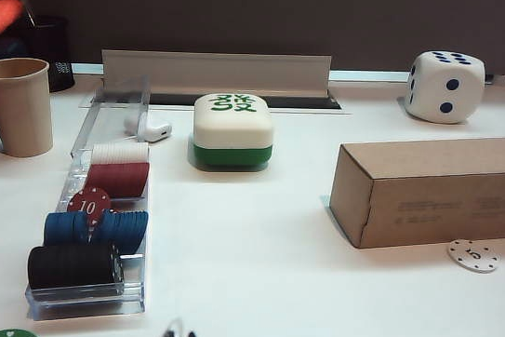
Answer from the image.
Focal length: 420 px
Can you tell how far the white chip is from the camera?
35.2 cm
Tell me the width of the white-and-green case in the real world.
8.4 cm
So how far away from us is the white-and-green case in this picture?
43.6 cm
